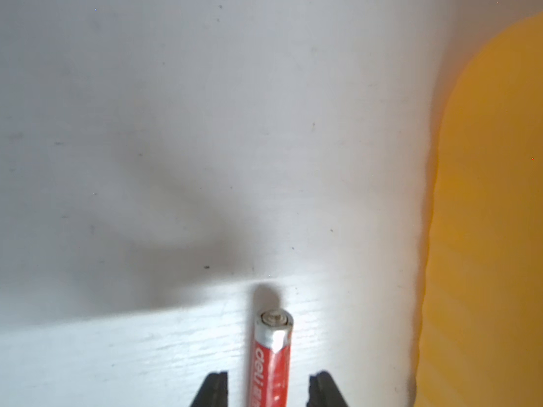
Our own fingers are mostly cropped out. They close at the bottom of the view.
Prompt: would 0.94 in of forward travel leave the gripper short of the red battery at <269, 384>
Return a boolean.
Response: false

